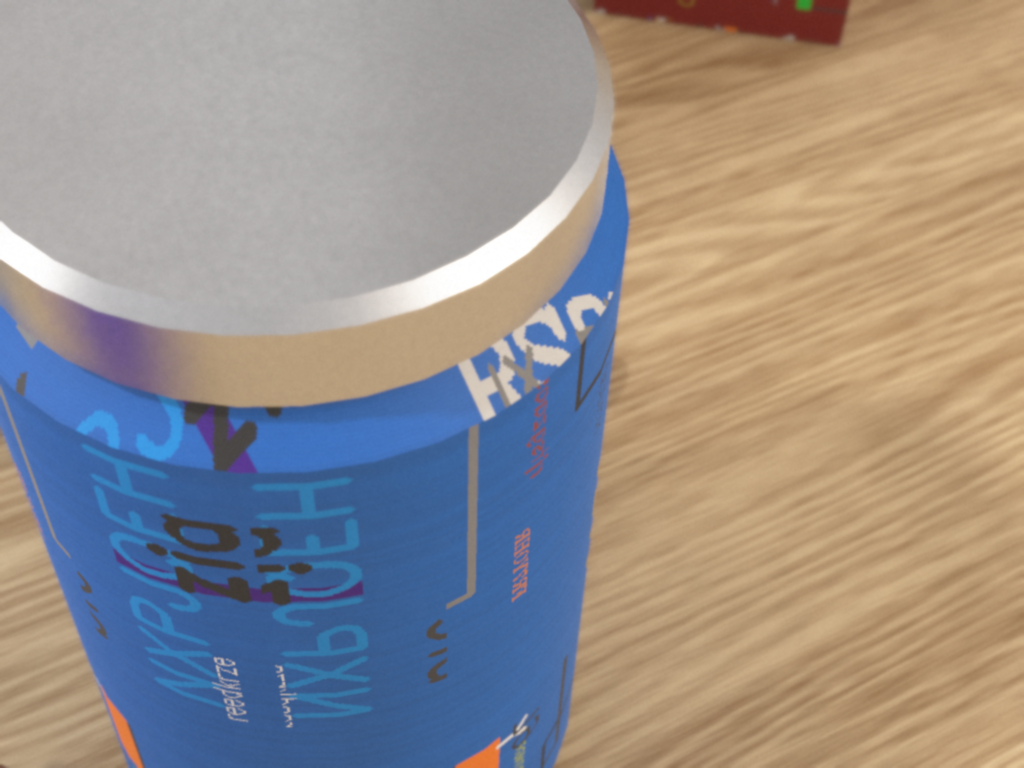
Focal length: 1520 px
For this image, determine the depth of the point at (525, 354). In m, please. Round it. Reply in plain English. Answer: Its depth is about 0.17 metres.
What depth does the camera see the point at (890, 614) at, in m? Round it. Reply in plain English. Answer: 0.29 metres from the camera.
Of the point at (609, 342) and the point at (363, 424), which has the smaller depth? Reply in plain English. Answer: The point at (363, 424) is closer.
